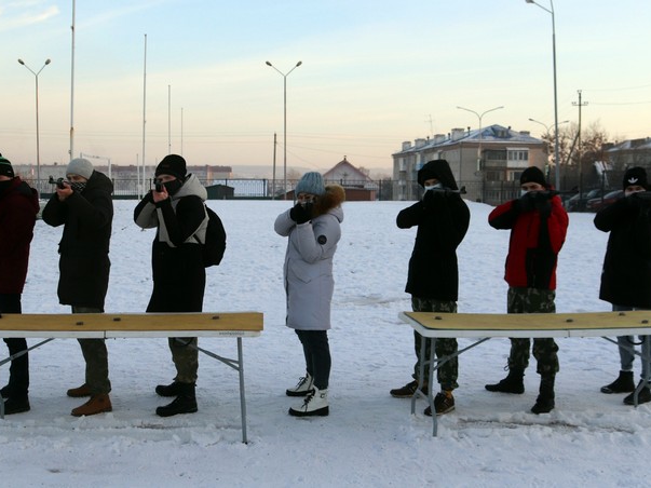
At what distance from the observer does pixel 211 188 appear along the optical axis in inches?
1778

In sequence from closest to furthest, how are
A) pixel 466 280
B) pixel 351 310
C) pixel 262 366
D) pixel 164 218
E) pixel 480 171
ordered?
1. pixel 164 218
2. pixel 262 366
3. pixel 351 310
4. pixel 466 280
5. pixel 480 171

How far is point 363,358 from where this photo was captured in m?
6.43

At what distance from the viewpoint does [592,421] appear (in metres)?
4.58

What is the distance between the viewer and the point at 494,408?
4.91m

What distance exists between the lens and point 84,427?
14.3 feet

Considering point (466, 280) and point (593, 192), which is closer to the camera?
point (466, 280)

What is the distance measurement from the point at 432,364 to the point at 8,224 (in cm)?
307

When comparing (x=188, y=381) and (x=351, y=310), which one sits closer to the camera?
(x=188, y=381)

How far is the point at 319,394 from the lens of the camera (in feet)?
15.4

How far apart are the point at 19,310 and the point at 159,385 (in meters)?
1.16

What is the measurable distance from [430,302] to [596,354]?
247cm

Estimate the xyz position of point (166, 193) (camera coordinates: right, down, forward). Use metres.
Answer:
(-1.05, -0.33, 4.49)

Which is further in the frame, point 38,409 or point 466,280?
point 466,280

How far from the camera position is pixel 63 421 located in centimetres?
444

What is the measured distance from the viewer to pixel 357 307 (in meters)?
9.51

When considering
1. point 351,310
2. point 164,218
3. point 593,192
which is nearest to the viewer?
point 164,218

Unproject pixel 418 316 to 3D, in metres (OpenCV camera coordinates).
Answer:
(0.62, 0.49, 4.56)

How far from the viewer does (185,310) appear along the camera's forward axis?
15.6ft

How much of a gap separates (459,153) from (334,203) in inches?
2853

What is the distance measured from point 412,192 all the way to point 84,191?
74070mm

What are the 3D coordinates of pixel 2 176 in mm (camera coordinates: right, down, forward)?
(-2305, -482, 4817)

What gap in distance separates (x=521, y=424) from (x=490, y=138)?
75.1m
